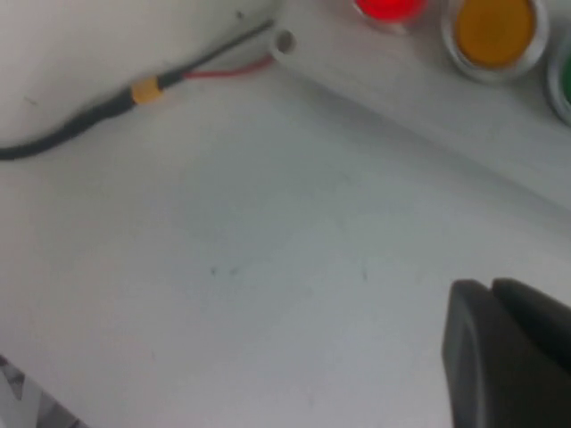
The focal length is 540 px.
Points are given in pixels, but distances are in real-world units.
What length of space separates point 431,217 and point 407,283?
0.03 metres

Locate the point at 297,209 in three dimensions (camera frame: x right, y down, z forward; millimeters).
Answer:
(10, -5, 274)

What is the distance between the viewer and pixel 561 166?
0.19 metres

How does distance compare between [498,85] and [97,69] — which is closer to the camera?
[498,85]

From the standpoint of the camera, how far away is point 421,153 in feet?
0.83

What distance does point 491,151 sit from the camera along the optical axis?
7.77 inches

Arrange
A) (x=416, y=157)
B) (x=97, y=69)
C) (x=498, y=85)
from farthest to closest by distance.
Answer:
(x=97, y=69), (x=416, y=157), (x=498, y=85)

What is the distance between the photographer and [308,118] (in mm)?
267

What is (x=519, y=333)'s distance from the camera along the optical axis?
0.08m

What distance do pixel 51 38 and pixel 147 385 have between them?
204mm

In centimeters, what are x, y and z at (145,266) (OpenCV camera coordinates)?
(-7.4, 2.6, 30.3)

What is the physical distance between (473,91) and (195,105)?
0.14m

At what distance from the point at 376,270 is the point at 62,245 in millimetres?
183

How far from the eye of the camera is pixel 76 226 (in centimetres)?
31.4

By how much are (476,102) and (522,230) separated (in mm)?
78

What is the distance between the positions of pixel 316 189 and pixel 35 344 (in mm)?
201

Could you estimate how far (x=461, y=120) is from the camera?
0.653 feet

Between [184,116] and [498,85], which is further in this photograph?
[184,116]

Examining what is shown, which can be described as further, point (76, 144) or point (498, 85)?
point (76, 144)

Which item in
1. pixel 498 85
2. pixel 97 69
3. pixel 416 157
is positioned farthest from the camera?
pixel 97 69

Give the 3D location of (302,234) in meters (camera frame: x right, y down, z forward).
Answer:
(0.012, 0.008, 0.275)

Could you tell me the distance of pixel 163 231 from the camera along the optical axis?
298 mm

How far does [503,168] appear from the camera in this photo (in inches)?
7.79
